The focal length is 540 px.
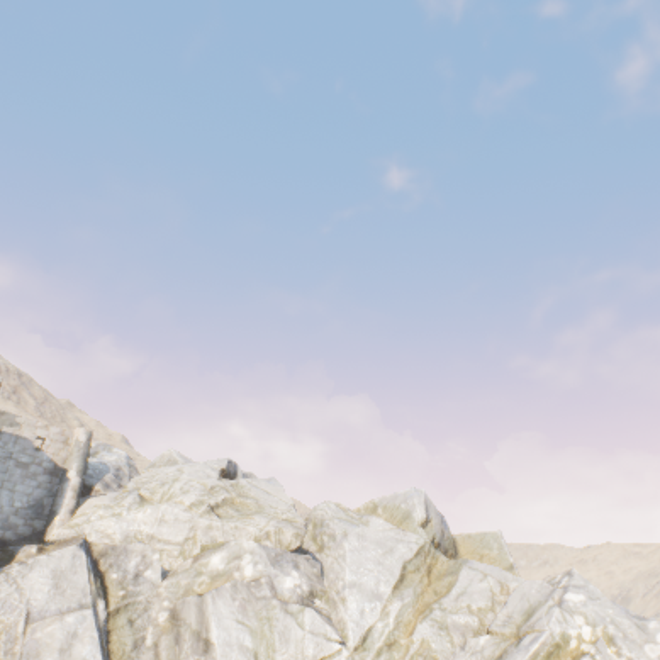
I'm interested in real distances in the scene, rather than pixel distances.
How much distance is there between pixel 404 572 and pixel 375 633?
3.83m

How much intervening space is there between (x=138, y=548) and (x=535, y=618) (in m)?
19.5

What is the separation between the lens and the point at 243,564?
2642cm

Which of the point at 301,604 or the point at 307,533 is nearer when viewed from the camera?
the point at 301,604

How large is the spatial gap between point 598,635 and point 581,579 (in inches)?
113

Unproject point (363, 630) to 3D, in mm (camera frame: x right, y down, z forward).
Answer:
(1510, 13235, 22866)

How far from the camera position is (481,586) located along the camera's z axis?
25.5 m

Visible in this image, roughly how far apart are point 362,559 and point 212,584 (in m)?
7.40

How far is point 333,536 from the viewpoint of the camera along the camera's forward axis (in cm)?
2814

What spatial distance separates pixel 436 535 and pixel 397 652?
7.93m

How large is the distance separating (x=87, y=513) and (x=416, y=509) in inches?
692

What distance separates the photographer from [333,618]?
23.8 meters

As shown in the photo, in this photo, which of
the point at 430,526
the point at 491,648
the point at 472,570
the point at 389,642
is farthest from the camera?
the point at 430,526

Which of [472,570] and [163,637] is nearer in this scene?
[163,637]

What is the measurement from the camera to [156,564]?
27.5 m

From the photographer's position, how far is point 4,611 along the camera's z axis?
23.2 metres

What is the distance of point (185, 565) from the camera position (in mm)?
27389

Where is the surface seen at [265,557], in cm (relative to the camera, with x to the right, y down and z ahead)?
(-318, 1151, 2652)

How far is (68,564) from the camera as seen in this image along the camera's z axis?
25.3m

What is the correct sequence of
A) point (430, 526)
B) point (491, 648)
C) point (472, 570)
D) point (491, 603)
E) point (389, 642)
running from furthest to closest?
point (430, 526) > point (472, 570) > point (491, 603) > point (389, 642) > point (491, 648)

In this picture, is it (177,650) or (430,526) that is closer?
(177,650)

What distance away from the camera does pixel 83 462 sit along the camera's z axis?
97.3ft

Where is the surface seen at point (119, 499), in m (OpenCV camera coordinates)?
(-11.44, 9.47, 29.45)
